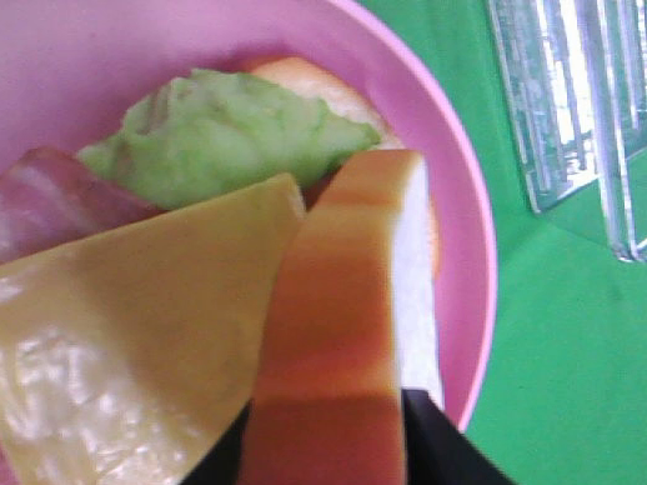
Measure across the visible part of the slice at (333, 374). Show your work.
Actual size ≈ 1.9 cm
Edge pixels: (261, 370), (399, 379)
Size in pixels = √((399 − 261)² + (379 − 370)²) = 138 px
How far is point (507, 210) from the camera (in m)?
0.249
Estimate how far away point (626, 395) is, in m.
0.323
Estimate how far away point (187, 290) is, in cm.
14.7
